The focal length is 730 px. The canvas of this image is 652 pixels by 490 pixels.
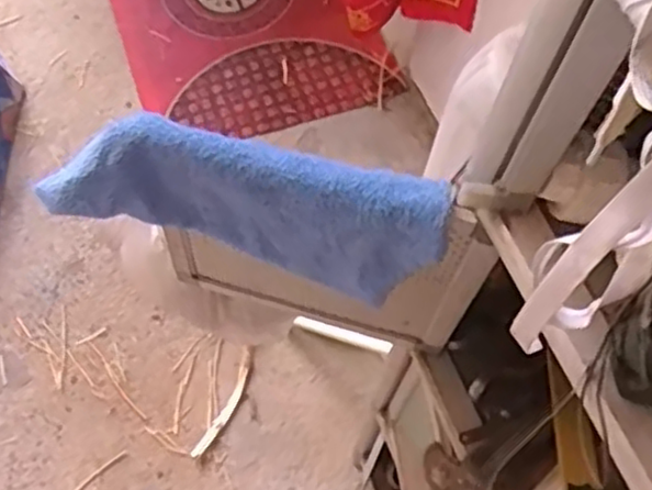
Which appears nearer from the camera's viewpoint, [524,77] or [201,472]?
[524,77]

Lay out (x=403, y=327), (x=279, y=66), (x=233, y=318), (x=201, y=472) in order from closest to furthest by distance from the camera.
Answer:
(x=403, y=327) → (x=233, y=318) → (x=201, y=472) → (x=279, y=66)

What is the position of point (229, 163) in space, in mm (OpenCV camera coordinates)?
(-68, -57, 502)

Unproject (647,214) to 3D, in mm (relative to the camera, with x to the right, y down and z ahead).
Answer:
(127, -13, 307)

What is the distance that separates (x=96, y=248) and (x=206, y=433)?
1.410ft

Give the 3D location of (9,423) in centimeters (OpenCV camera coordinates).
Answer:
(-57.4, 32.2, 128.9)

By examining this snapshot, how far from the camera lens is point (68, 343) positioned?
135.4cm

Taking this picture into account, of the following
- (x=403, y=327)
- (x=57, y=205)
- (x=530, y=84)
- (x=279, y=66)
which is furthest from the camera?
(x=279, y=66)

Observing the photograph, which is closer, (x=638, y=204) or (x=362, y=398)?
(x=638, y=204)

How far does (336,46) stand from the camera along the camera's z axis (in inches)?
65.62

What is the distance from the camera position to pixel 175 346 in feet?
4.526

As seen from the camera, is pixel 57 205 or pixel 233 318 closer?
pixel 57 205

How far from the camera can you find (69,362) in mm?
1343

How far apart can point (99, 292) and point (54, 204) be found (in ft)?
2.893

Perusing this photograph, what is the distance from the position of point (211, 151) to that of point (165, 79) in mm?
1196

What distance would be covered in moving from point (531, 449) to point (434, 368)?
123 millimetres

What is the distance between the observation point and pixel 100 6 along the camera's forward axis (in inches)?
65.67

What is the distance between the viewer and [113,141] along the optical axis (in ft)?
1.685

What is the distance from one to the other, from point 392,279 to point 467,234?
0.070 metres

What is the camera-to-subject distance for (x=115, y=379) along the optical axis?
1.340m

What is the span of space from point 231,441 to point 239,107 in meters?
0.724

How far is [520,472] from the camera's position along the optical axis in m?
0.630

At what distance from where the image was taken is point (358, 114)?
164.0 cm
